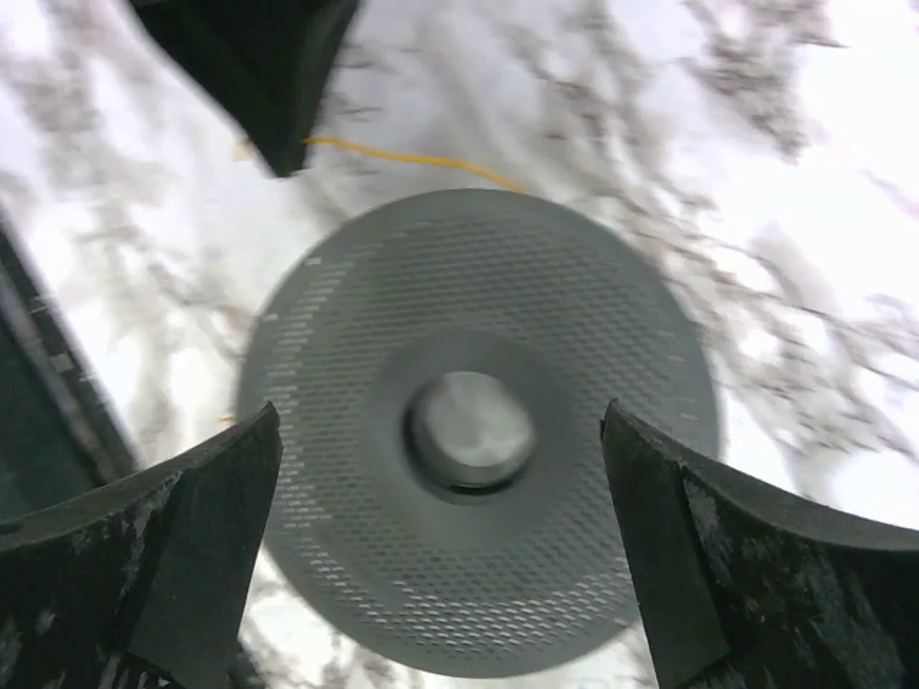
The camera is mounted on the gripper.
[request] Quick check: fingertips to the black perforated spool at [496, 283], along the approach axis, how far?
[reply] About 3.2 in, forward only.
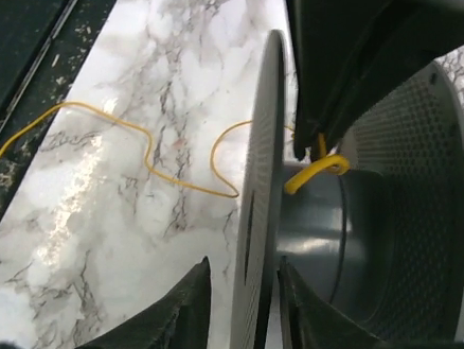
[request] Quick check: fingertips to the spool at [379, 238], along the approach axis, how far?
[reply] About 1.4 in, forward only.
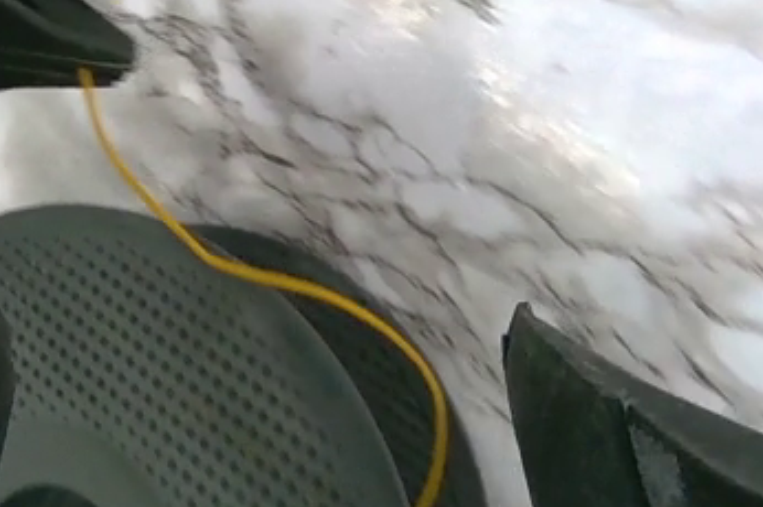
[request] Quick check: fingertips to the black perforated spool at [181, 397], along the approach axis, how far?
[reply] About 0.8 in, forward only.
